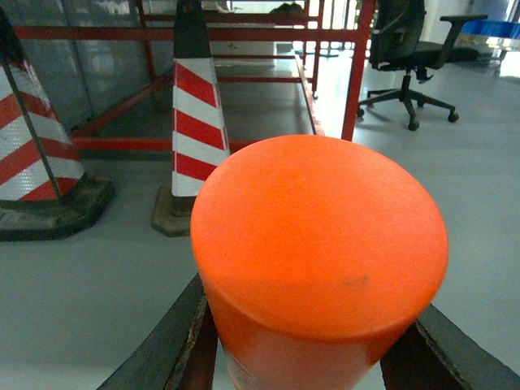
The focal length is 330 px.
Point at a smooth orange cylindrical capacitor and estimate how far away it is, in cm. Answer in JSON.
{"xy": [318, 253], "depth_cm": 6.0}
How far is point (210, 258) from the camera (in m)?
0.061
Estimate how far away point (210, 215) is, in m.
0.063
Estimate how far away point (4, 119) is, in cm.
93.1
